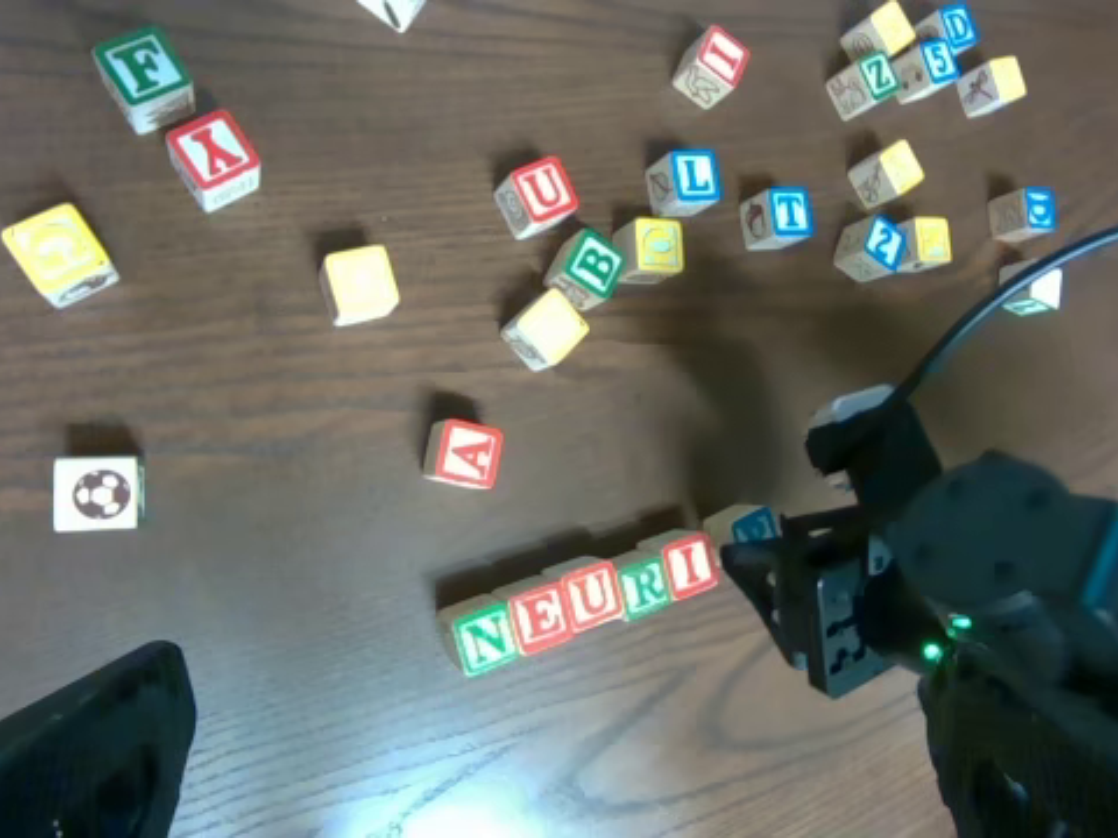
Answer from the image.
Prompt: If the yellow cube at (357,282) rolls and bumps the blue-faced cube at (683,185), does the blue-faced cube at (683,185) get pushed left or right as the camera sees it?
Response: Right.

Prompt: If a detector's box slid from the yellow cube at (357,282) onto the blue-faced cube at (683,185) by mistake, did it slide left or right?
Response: Right.

